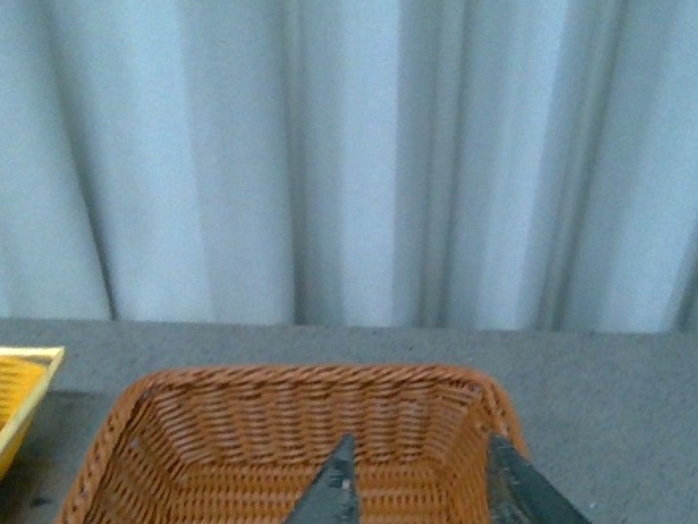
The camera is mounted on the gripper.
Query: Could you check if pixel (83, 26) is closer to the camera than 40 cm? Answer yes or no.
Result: no
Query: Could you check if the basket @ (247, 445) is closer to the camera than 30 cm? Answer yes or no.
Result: no
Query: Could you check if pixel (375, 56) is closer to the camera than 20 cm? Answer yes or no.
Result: no
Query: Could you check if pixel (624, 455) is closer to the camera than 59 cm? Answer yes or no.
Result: yes
